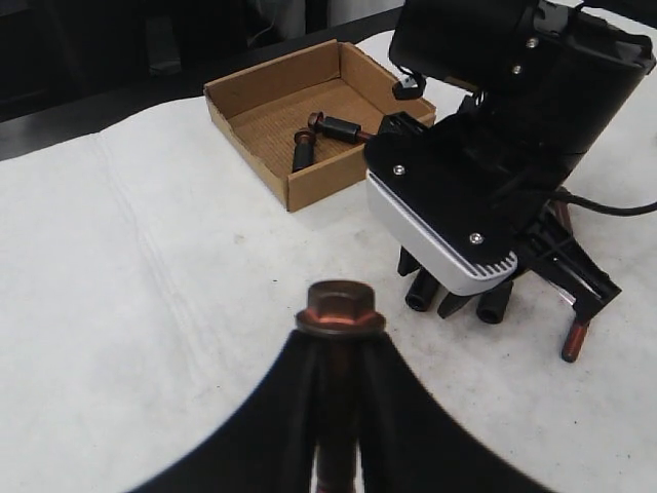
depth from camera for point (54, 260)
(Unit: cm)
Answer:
38.4
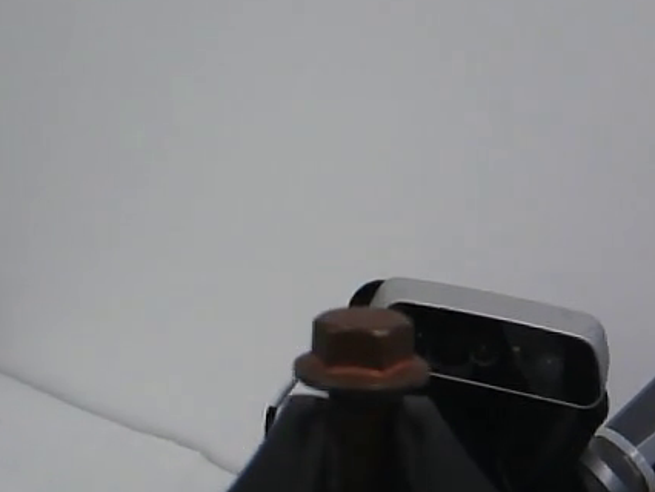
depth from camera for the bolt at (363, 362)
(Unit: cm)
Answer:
10.2
